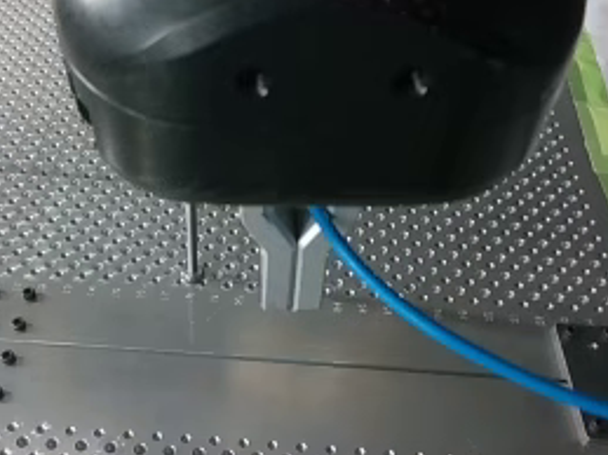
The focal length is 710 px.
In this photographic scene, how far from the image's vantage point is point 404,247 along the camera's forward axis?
2.074 ft

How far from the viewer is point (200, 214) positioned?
63.7cm

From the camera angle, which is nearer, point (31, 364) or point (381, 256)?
point (31, 364)

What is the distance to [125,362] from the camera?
20.51 inches

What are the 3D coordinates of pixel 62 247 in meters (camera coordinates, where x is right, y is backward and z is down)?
(-0.206, -0.593, 0.017)

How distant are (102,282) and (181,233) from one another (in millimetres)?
85

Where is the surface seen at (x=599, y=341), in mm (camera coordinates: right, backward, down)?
(227, -575, 88)

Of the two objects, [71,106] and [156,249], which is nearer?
[156,249]

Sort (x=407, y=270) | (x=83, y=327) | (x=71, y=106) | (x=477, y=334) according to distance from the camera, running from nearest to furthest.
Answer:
1. (x=83, y=327)
2. (x=477, y=334)
3. (x=407, y=270)
4. (x=71, y=106)

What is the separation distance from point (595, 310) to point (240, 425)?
1.007 feet

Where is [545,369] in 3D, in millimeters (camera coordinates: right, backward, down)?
(181, -557, 107)

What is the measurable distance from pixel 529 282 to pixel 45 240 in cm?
41.0

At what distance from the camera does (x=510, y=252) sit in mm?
640

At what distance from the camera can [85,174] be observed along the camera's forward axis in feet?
2.155

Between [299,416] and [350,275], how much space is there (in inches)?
5.60

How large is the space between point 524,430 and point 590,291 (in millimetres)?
155

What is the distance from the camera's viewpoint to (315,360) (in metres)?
0.541

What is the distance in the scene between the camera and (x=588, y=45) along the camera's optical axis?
89.1cm

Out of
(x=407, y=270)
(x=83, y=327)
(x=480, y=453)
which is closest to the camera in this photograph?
(x=480, y=453)

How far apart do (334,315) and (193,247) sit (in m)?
0.125

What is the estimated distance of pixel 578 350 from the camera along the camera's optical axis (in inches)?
22.28

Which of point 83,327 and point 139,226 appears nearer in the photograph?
point 83,327

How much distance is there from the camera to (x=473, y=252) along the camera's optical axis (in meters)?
0.636
